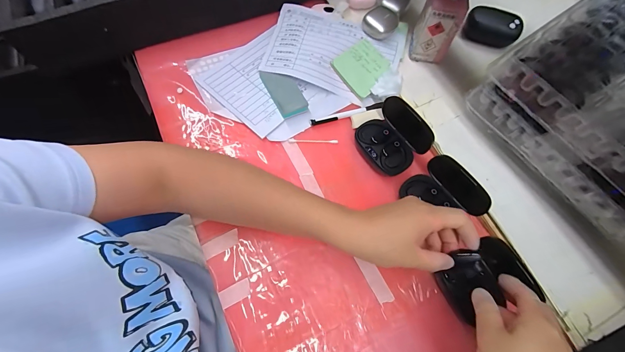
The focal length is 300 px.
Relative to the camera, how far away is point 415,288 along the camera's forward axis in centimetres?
36.2

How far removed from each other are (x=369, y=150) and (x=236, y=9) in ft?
1.072

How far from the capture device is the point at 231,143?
0.415 metres

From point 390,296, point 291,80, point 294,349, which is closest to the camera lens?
point 294,349

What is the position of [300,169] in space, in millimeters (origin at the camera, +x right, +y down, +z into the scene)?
(-17, -9, 411)

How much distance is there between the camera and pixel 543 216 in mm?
403

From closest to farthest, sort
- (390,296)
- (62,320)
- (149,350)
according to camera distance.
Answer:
(62,320) → (149,350) → (390,296)

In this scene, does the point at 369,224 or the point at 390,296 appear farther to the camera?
the point at 390,296

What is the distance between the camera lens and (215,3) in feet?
1.523

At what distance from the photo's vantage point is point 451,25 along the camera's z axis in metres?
0.416

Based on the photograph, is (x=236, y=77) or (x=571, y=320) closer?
(x=571, y=320)

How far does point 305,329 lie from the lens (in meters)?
0.333

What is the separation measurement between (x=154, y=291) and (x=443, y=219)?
271mm

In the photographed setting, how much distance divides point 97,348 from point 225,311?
0.482ft

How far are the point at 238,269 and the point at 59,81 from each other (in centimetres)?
63.0

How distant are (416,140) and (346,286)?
0.683 ft

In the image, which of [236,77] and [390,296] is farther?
[236,77]

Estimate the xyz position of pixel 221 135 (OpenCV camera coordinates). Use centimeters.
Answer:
(-12.9, -5.8, 41.9)

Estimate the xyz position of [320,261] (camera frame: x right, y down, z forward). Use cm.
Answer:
(1.0, 10.6, 36.7)

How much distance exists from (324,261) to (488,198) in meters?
0.209

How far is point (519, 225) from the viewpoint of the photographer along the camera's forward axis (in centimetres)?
39.7

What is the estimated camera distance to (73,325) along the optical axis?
18.7cm

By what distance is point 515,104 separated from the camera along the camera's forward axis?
0.364m
